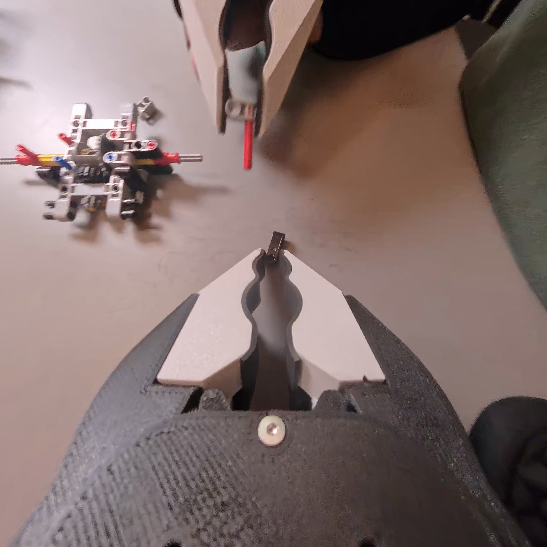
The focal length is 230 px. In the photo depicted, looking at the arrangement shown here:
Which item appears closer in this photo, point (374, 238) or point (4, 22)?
point (374, 238)

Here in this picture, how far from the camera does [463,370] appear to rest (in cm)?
14.5

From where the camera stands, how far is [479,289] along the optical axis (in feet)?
0.520

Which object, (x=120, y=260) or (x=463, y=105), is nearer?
(x=120, y=260)

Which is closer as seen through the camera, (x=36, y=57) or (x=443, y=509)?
(x=443, y=509)

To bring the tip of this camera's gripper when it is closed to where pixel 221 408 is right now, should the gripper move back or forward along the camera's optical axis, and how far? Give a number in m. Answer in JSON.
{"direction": "back", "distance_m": 0.096}

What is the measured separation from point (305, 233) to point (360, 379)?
4.50 inches

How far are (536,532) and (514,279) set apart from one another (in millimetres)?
137

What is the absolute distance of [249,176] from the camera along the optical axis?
172mm

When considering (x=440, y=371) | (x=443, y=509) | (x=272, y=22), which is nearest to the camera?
(x=443, y=509)

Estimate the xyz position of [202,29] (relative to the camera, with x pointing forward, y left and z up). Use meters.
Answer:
(0.104, 0.032, 0.110)

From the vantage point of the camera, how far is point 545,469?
0.380ft

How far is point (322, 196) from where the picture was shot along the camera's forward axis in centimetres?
17.1

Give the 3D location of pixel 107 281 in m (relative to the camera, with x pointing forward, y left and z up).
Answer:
(0.148, 0.107, -0.005)

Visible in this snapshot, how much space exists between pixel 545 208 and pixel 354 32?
0.197 m

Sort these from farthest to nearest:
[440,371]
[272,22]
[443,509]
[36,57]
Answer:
[36,57]
[440,371]
[272,22]
[443,509]

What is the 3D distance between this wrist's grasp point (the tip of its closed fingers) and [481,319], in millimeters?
146

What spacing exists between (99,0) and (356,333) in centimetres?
34.8

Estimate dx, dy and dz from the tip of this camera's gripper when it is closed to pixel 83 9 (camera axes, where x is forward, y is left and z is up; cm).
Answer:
(5.1, 16.8, 21.9)

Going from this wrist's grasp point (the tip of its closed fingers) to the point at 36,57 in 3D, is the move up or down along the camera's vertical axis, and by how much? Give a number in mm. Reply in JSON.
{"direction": "up", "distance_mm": 162}

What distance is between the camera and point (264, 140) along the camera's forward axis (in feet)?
0.591

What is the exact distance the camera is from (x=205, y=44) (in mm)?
106

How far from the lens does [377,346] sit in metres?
0.074

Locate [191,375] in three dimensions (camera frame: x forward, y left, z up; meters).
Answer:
(0.065, 0.023, -0.029)

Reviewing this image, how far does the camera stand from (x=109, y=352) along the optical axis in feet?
0.452

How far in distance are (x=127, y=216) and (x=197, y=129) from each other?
9.0 centimetres

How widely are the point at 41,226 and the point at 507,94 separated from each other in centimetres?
33.5
